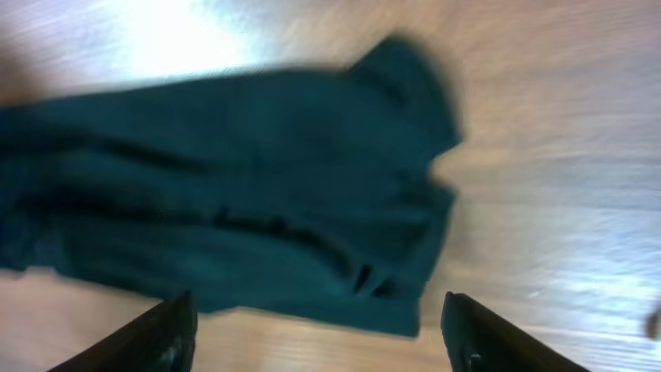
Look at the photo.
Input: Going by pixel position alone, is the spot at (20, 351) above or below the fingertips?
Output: below
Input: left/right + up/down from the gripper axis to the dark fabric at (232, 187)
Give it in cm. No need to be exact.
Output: left 7, then down 4
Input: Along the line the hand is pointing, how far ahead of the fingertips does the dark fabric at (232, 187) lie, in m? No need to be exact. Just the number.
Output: 0.16
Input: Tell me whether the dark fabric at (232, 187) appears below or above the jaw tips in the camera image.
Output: above
